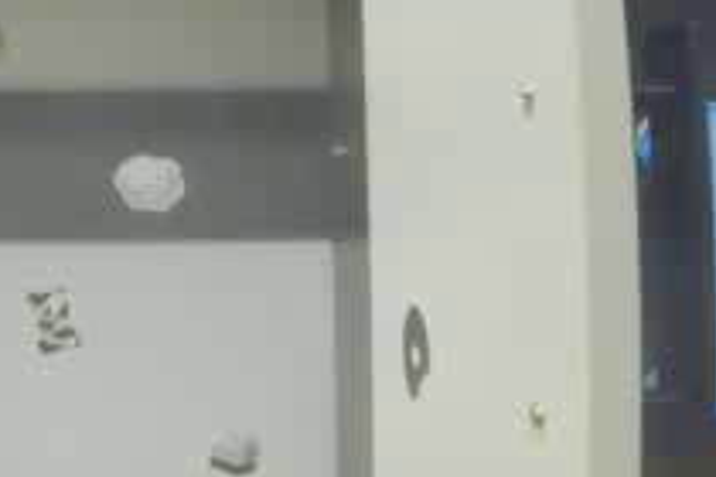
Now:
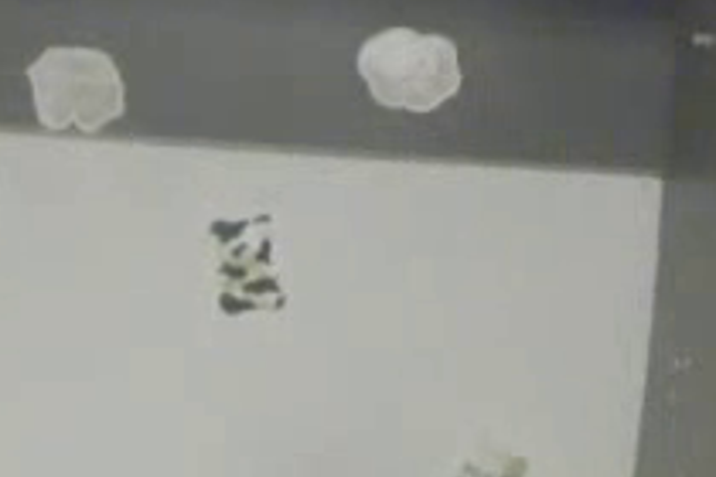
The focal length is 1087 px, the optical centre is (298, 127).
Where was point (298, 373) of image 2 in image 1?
[95, 391]
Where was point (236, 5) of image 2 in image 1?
[32, 146]
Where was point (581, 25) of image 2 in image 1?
[266, 142]
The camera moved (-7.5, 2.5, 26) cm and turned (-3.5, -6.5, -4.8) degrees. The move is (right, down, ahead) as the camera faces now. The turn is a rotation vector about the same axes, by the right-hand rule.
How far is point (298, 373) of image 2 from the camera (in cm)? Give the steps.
In image 1: (95, 391)
Lens distortion: too large to triangulate
Estimated depth ~ 52.0 cm
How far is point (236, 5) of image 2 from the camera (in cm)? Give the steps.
In image 1: (32, 146)
Lens distortion: too large to triangulate
Estimated depth ~ 53.3 cm
